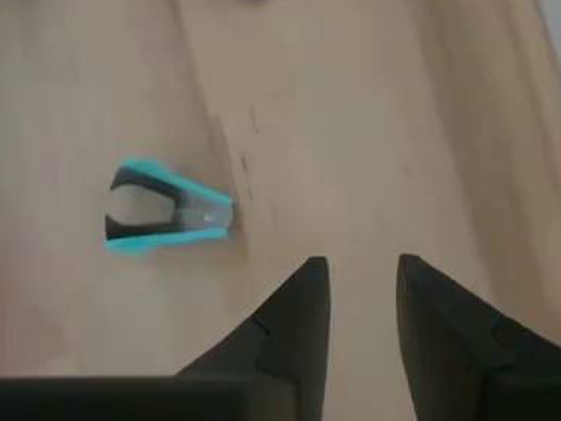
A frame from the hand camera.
i need the depth for the teal staple remover seen at x=170, y=209
Say it as you would aloud.
twenty-four centimetres
Does the spot at pixel x=503, y=21 fall at a range of less than 50 centimetres from the camera? Answer yes or no.
yes
What's the depth of the spot at pixel x=115, y=116 in this frame? Say it as you would aloud.
twenty-four centimetres
Compute the norm of the vector from the spot at pixel x=127, y=234 to the spot at pixel x=433, y=314. Say it as you would aloud.
seventeen centimetres
I want to know how far the spot at pixel x=554, y=98 is from the teal staple remover seen at x=170, y=209. Say it as you would aloud.
twenty centimetres
does the spot at pixel x=396, y=60 exceed 60 centimetres in distance from the camera
Answer yes or no.
no
Is the distance from the camera to the spot at pixel x=357, y=127 smaller than the distance from the camera to the spot at pixel x=433, y=314? Answer yes or no.
no
